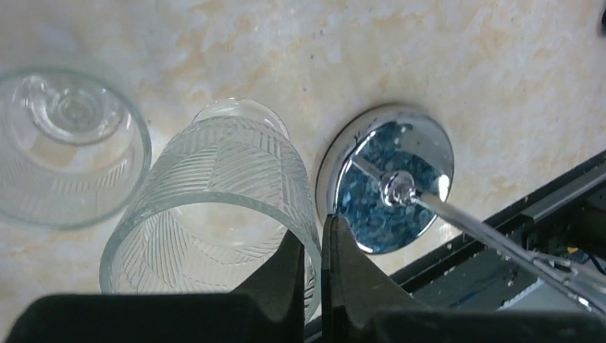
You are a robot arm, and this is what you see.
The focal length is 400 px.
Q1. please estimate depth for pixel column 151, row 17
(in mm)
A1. about 257 millimeters

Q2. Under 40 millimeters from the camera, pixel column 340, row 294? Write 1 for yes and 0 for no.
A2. 0

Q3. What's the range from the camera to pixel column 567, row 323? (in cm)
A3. about 3.2 centimeters

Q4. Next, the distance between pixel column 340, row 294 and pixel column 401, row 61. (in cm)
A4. about 30.3 centimeters

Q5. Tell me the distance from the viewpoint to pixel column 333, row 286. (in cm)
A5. about 8.7 centimeters

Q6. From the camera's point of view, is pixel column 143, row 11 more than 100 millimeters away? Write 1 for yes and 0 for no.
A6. 1

